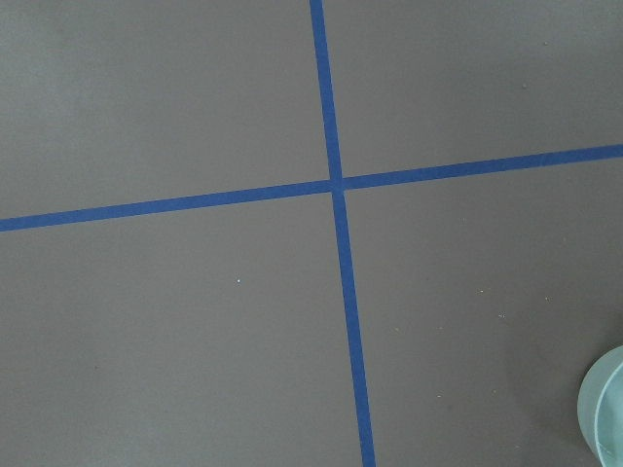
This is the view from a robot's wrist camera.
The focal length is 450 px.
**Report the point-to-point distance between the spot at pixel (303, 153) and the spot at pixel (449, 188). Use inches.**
approximately 4.7 inches

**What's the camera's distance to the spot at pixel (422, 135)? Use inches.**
approximately 14.3 inches

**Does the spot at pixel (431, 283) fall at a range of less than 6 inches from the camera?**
no

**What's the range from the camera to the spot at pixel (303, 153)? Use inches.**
approximately 14.5 inches

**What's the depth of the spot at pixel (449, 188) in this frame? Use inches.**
approximately 14.2 inches

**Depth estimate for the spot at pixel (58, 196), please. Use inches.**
approximately 14.9 inches

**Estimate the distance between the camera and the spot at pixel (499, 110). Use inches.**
approximately 14.2 inches

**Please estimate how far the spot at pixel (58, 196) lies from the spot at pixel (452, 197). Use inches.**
approximately 12.8 inches

